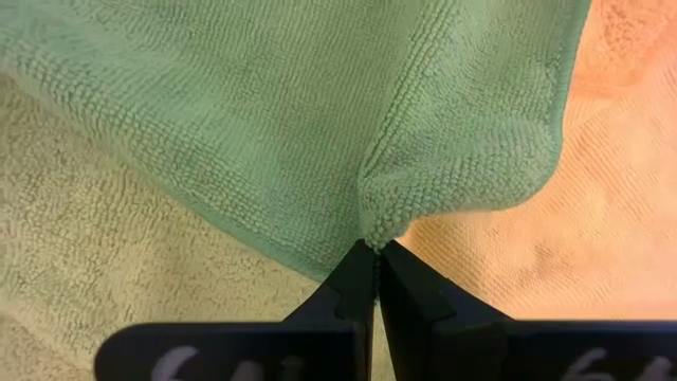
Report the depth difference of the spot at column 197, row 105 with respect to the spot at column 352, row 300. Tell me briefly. Estimated 2.4 inches.
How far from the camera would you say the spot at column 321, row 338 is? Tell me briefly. Close to 1.4 inches.
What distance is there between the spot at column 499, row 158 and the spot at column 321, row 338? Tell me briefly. Somewhere around 3.8 inches.
